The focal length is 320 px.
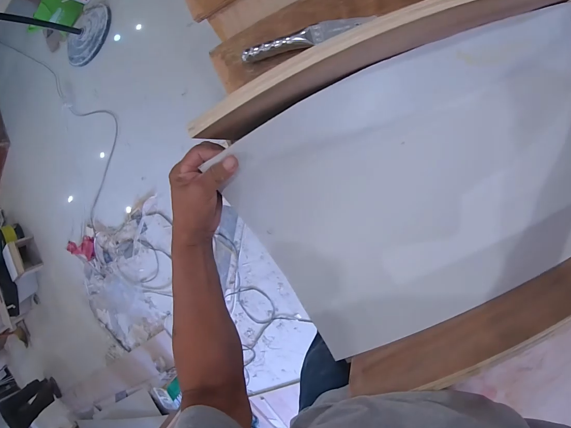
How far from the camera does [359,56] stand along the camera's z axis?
334mm

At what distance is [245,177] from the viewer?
1.391ft

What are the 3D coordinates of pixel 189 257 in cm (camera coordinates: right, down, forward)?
(-12.2, 5.3, 38.5)

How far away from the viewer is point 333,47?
11.29 inches

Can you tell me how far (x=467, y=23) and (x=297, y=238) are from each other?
0.397 meters

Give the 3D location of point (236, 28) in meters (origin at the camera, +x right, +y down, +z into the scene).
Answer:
(-0.095, -0.311, 0.466)

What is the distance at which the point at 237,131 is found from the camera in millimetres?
376

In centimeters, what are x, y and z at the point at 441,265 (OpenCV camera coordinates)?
(23.4, 7.8, 43.4)

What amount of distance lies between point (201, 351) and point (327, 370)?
14.02 inches

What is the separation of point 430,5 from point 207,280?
414 mm

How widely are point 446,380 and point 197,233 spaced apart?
365mm

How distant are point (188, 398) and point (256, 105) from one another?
1.219 ft

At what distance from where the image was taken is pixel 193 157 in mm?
382

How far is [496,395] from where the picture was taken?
46.6cm

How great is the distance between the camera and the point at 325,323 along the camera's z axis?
497 mm

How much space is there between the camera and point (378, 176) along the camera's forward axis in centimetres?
42.9

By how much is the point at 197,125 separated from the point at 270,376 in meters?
1.497

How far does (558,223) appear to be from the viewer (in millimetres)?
366
